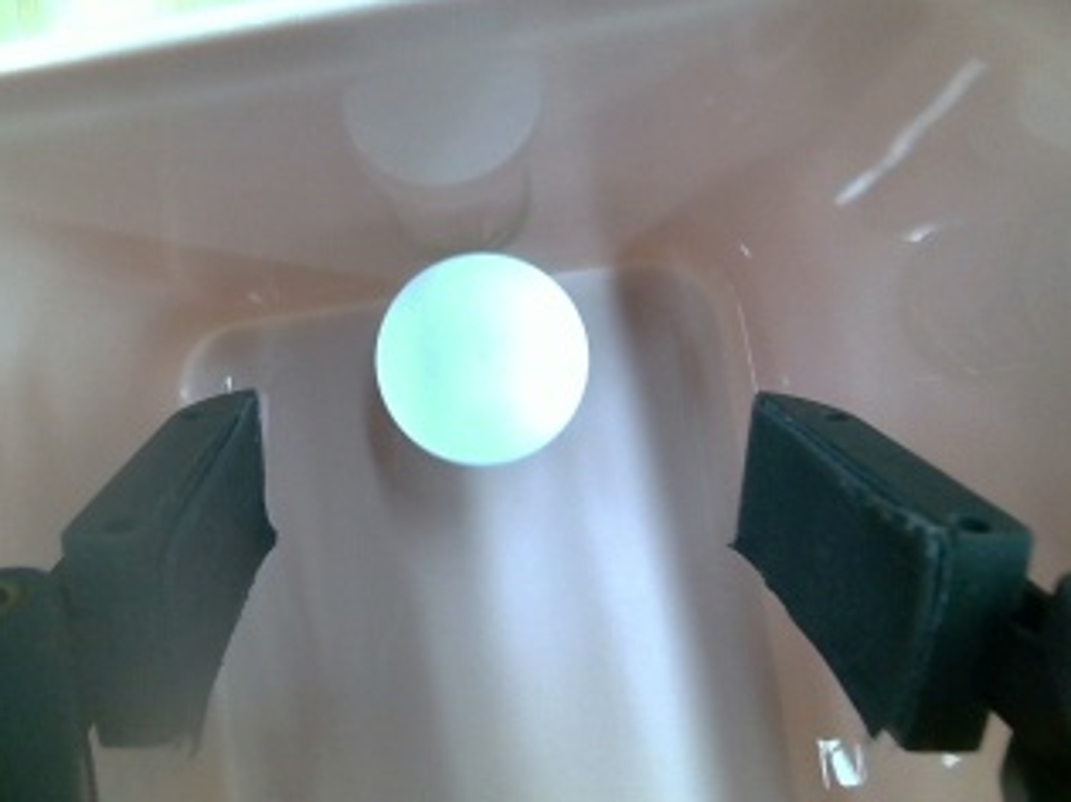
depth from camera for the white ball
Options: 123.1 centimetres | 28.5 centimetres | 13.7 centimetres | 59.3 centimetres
13.7 centimetres
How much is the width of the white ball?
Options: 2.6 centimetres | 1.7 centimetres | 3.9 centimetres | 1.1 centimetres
3.9 centimetres
